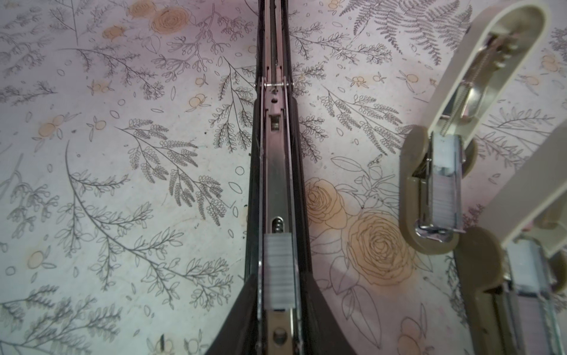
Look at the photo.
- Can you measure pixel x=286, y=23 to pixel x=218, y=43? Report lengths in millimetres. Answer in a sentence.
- As the crow flies, pixel x=286, y=23 to pixel x=218, y=43 is 63 millimetres.
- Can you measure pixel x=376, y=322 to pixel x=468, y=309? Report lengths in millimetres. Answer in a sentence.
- As the crow flies, pixel x=376, y=322 to pixel x=468, y=309 is 45 millimetres.
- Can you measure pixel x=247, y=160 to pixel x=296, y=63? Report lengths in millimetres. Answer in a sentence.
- As the crow flies, pixel x=247, y=160 to pixel x=296, y=63 is 93 millimetres.
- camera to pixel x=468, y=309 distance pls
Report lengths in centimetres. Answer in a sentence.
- The distance between the lens and pixel x=468, y=309 is 9.8 centimetres.
